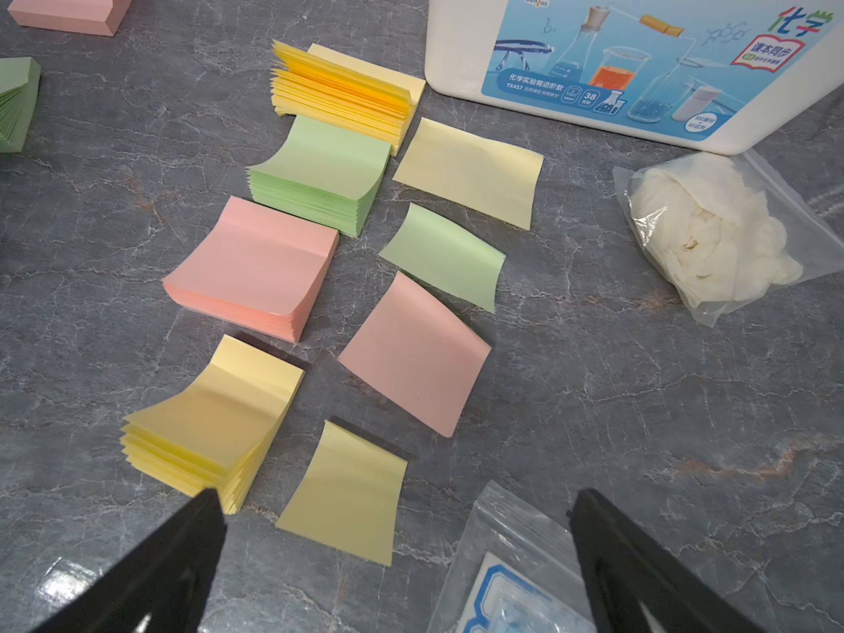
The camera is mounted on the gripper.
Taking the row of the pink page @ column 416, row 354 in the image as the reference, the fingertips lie below it.
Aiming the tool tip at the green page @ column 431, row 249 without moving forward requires 23 millimeters right and 10 millimeters up.
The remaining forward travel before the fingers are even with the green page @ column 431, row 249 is 179 millimeters.
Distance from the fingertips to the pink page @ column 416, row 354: 129 millimeters.
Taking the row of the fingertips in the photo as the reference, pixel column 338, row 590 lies below it.
